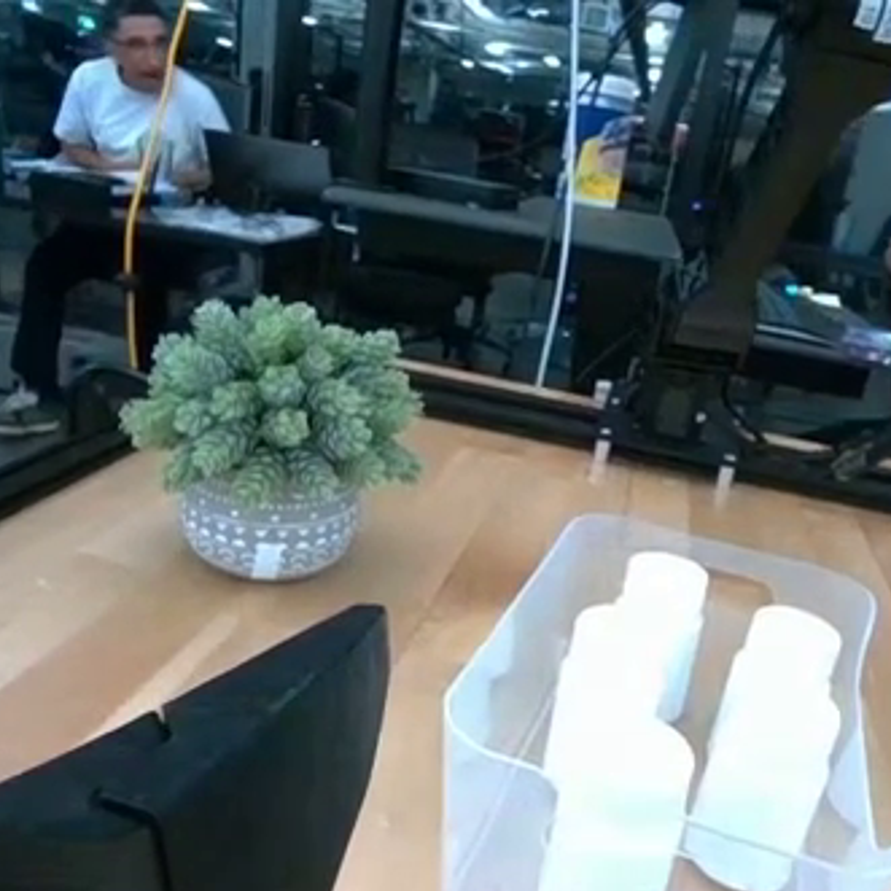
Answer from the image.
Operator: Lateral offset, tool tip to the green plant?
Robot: It's 5.4 inches to the left.
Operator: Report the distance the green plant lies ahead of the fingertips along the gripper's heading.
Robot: Estimated 12.0 inches.
